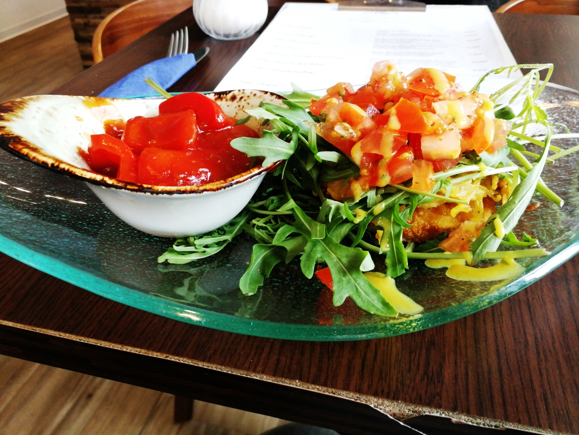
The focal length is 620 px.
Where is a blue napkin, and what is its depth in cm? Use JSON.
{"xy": [154, 73], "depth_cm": 43.2}
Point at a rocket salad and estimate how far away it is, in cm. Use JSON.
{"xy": [389, 181], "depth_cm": 26.3}
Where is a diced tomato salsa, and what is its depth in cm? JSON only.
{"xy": [406, 125], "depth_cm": 26.2}
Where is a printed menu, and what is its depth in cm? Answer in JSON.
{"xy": [367, 42], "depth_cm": 54.3}
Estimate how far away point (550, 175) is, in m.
0.311
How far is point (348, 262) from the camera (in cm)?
25.0
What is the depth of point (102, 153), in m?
0.267
